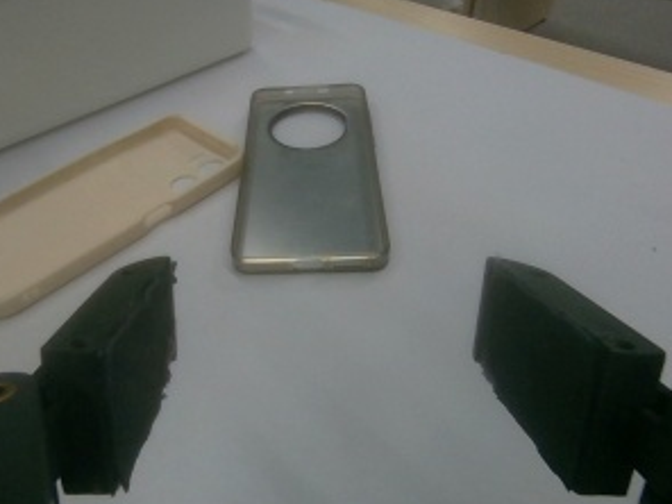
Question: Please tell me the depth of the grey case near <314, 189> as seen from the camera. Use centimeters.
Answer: about 28.5 cm

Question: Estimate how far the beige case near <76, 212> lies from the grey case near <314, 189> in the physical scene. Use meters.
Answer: about 0.139 m

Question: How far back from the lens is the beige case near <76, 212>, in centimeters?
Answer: about 27.1 cm

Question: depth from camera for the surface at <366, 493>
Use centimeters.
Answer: about 17.2 cm

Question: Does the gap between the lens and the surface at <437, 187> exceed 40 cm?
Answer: no

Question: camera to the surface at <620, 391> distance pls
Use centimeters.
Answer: about 7.1 cm

